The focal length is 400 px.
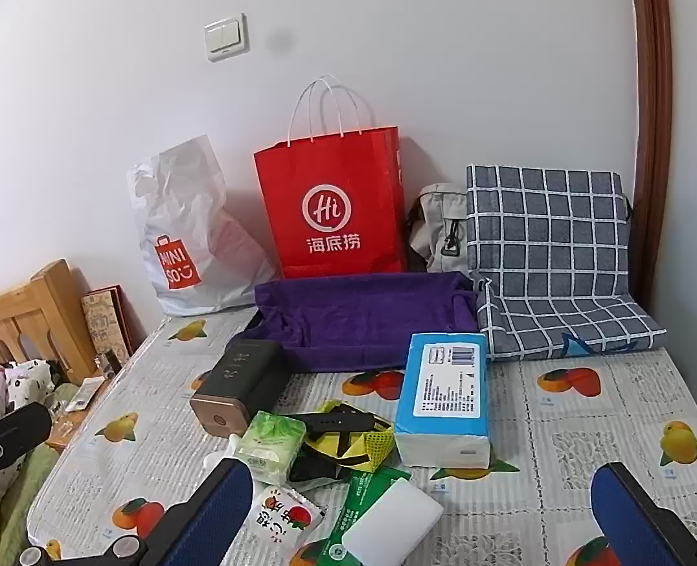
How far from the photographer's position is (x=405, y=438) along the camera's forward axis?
0.34m

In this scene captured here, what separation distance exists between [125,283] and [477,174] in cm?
91.0

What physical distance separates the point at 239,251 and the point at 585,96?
2.298ft

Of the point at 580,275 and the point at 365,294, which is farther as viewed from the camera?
the point at 365,294

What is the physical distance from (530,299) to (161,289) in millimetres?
669

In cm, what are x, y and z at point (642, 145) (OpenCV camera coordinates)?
(54.3, -29.8, 58.5)

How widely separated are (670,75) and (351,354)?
0.75 meters

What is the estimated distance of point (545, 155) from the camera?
2.192 ft

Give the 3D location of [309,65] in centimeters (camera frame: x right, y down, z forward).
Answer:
(-8.9, -41.4, 67.8)

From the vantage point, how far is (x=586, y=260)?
0.54 m

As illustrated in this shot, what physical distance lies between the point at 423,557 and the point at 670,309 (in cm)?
66.3

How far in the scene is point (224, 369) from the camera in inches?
18.56

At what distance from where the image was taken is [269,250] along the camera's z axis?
0.85m

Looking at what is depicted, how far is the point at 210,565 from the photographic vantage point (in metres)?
0.07

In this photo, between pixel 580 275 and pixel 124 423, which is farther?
pixel 580 275

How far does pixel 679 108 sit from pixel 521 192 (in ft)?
1.23

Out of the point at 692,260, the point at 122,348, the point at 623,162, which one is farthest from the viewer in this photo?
the point at 122,348

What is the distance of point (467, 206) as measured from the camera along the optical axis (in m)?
0.59

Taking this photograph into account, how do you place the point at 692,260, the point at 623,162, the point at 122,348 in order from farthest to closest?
1. the point at 122,348
2. the point at 623,162
3. the point at 692,260

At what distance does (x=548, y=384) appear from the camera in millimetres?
423

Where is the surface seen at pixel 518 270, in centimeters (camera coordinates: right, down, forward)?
(25.4, -2.4, 56.3)

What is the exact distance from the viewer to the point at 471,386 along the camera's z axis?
0.37 meters

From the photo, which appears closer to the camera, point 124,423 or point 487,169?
point 124,423
